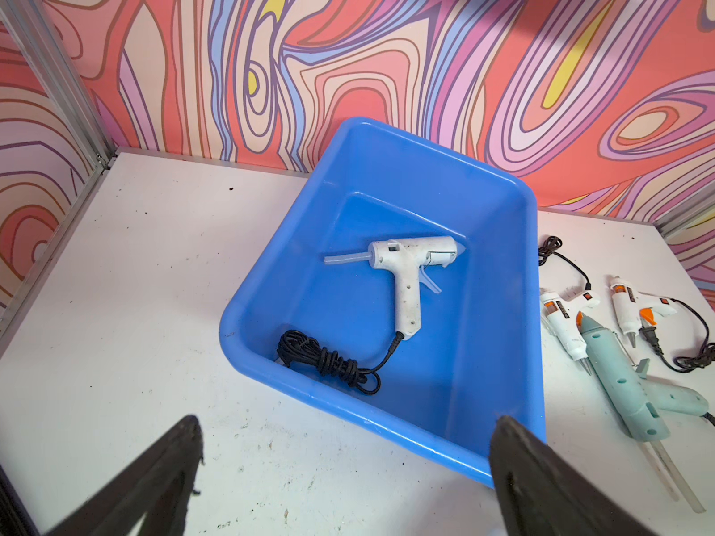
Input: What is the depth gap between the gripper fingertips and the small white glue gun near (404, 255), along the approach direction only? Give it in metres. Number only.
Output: 0.35
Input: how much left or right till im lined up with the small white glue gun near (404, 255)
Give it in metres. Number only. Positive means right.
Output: 0.09
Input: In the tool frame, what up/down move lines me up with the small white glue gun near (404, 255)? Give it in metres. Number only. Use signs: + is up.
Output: -0.11
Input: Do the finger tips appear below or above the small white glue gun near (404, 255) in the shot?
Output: below
